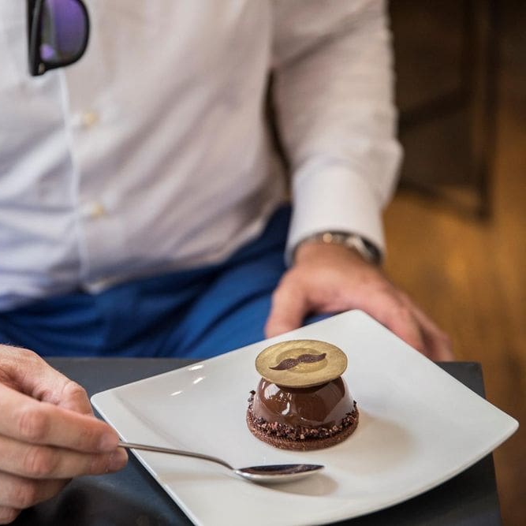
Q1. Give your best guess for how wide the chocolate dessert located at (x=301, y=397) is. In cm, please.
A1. 6.1 cm.

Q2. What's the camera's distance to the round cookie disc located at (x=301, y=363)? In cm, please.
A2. 80.0 cm.

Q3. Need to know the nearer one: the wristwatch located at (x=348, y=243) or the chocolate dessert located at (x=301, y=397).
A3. The chocolate dessert.

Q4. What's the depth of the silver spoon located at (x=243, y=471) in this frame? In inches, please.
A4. 30.3 in.

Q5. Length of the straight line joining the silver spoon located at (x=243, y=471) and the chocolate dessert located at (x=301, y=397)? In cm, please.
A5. 6.6 cm.

